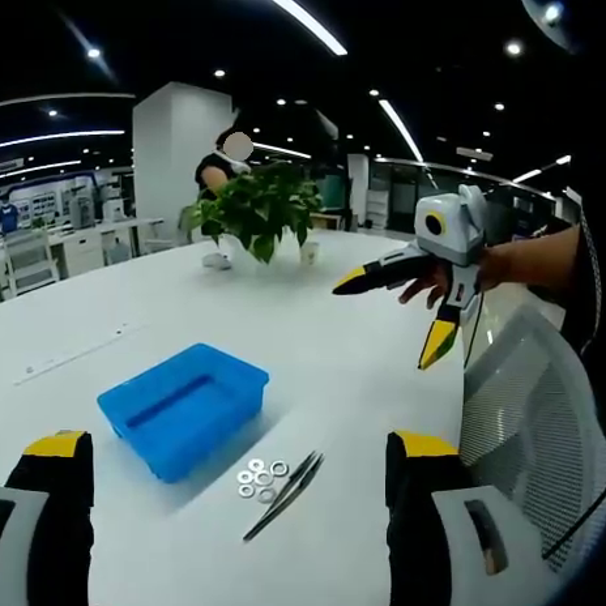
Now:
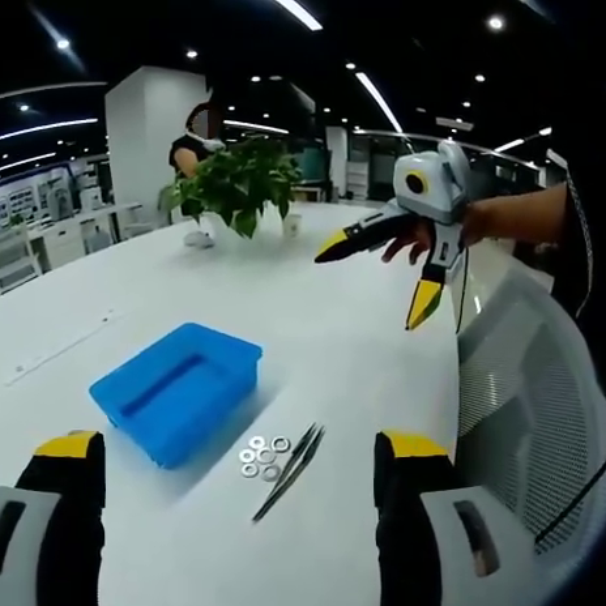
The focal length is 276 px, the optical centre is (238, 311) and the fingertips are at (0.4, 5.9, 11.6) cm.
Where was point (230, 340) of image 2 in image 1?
[239, 363]
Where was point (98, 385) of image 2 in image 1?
[106, 396]
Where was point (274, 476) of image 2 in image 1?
[270, 498]
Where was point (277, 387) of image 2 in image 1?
[281, 413]
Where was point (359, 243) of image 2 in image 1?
[378, 280]
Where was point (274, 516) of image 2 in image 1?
[266, 536]
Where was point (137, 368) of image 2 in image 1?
[147, 383]
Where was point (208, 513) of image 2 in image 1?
[202, 528]
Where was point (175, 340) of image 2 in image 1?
[186, 359]
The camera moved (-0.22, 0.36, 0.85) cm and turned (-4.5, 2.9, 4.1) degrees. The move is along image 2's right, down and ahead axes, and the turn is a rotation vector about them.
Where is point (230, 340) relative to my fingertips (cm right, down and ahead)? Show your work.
In image 1: (239, 363)
Lens distortion: small
Corrected for the turn = (239, 363) rotated by (4.5, -2.9, -4.1) degrees = (228, 341)
Disparity in x = 228 - 230 = -2 px, too small to triangulate
Depth by eye ~ 33.1 cm
Right of the camera = (x - centre x) * depth / focal length = (230 - 238) * 33.1 / 276 = -1.0 cm
Down from the camera = (y - centre y) * depth / focal length = (340 - 311) * 33.1 / 276 = 3.5 cm
Offset = (right, down, depth) - fingertips = (-1.0, 3.5, 33.1) - (0.4, 5.9, 11.6) = (-1.4, -2.4, 21.5) cm
Between the fingers? no
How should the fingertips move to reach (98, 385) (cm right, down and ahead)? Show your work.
In image 1: (106, 396)
Lens distortion: too large to triangulate
Depth by eye ~ 26.8 cm
Right of the camera ~ -15.4 cm
Down from the camera ~ 8.2 cm
Offset = (right, down, depth) - fingertips = (-15.4, 8.2, 26.8) - (0.4, 5.9, 11.6) = (-15.8, 2.3, 15.2) cm
Between the fingers? no
